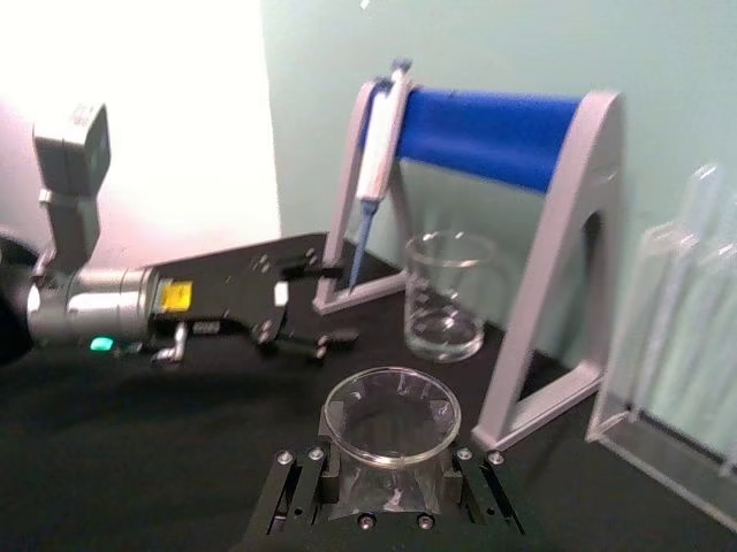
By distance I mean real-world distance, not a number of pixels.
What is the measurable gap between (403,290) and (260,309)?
13.03 inches

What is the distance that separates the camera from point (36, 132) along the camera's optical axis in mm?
216

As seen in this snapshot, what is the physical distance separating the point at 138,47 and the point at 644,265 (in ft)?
3.02

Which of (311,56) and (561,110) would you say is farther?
(311,56)

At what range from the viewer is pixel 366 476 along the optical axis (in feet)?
0.44

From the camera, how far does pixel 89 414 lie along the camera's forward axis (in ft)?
1.35

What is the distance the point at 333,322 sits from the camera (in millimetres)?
560

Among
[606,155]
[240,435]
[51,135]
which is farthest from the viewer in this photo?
[240,435]

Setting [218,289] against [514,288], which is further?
[514,288]

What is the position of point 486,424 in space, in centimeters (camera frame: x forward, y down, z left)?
(37.3, 12.3, -10.0)

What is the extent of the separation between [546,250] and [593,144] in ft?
0.25

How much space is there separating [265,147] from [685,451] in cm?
94.1

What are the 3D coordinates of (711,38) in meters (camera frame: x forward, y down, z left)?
(0.311, -0.165, -0.239)

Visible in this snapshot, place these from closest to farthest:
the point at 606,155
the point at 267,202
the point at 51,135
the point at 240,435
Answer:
the point at 51,135 → the point at 606,155 → the point at 240,435 → the point at 267,202

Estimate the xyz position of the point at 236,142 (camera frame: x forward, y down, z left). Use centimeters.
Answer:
(100.2, -29.8, 28.5)

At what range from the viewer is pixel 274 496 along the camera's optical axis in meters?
0.12

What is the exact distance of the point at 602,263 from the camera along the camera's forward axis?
1.205 ft

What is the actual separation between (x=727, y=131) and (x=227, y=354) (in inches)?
18.96

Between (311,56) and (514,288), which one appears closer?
(514,288)

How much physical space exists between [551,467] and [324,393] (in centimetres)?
20.6

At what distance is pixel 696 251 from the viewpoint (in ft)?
0.98

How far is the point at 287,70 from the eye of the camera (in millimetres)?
886

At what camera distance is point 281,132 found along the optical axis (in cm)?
98.2
